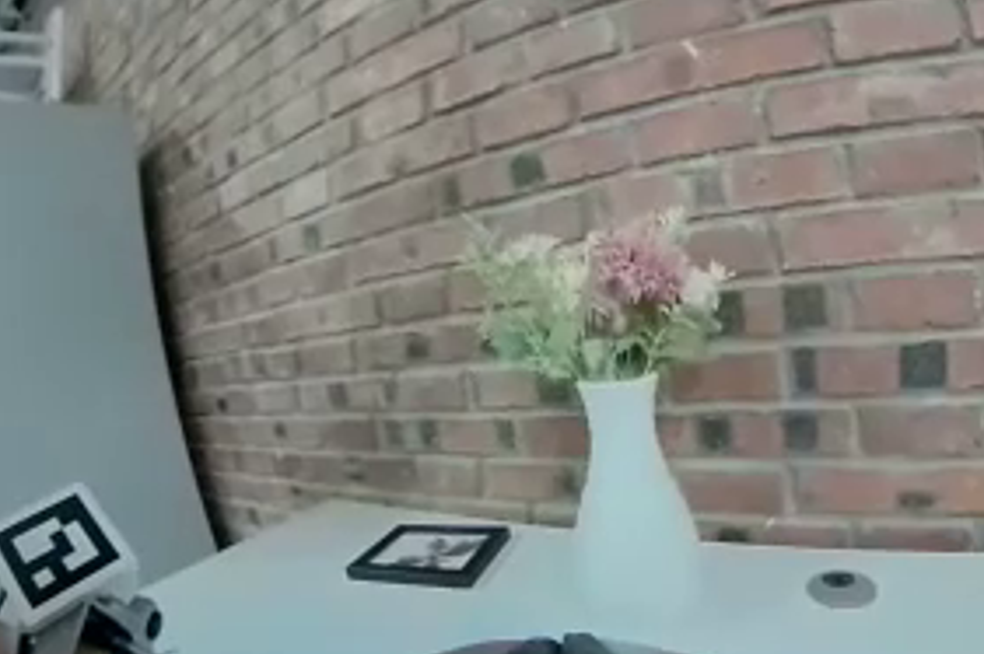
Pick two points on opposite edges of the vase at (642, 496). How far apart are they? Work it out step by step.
Real span ≈ 7.5 cm
Edges: (582, 503), (679, 493)
Span in pixels = √((679 - 582)² + (503 - 493)²) = 98 px
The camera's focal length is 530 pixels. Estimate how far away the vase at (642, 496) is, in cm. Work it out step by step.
Depth = focal length × real span / span in pixels = 530 × 7.5 / 98 = 40.6 cm
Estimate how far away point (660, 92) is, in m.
0.477
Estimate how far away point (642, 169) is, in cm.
50.5
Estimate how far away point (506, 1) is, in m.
0.523
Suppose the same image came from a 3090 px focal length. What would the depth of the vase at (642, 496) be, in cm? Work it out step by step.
Depth = focal length × real span / span in pixels = 3090 × 7.5 / 98 = 236.5 cm
